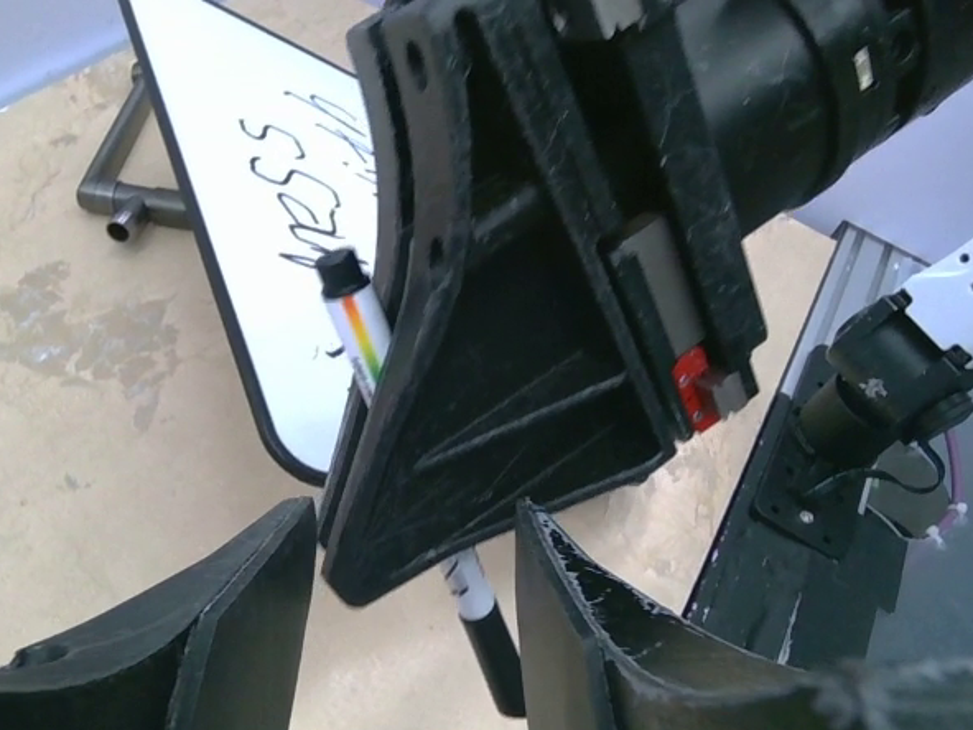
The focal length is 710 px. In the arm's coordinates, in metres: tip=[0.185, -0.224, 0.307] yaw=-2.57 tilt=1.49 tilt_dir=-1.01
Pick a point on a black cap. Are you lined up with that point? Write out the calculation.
Black cap: pixel (338, 264)
Spot straight below the gripper: (409, 525)
Offset right in the picture ~ -0.019 m
Offset up in the picture ~ 0.036 m
Picture right, in the arm's axes = (cos(yaw), sin(yaw)) = (cos(-2.57), sin(-2.57)) = (-0.841, -0.541)
Picture up, in the arm's axes = (-sin(yaw), cos(yaw)) = (0.541, -0.841)
Move = offset right * picture right + offset up * picture up = -0.019 * (-0.841, -0.541) + 0.036 * (0.541, -0.841) = (0.035, -0.020) m
Goal = tip + move = (0.185, -0.224) + (0.035, -0.020) = (0.220, -0.244) m
Length of the move = sqrt(0.035**2 + (-0.020)**2) = 0.040 m
Lined up (within 0.02 m)? 0.040 >= 0.02, so no
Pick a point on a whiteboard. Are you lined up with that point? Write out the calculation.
Whiteboard: pixel (260, 107)
Spot straight below the gripper: (409, 525)
Offset right in the picture ~ -0.094 m
Offset up in the picture ~ 0.357 m
Picture right, in the arm's axes = (cos(yaw), sin(yaw)) = (cos(-2.57), sin(-2.57)) = (-0.841, -0.541)
Picture up, in the arm's axes = (-sin(yaw), cos(yaw)) = (0.541, -0.841)
Move = offset right * picture right + offset up * picture up = -0.094 * (-0.841, -0.541) + 0.357 * (0.541, -0.841) = (0.272, -0.249) m
Goal = tip + move = (0.185, -0.224) + (0.272, -0.249) = (0.457, -0.473) m
Length of the move = sqrt(0.272**2 + (-0.249)**2) = 0.369 m
Lined up (within 0.02 m)? 0.369 >= 0.02, so no
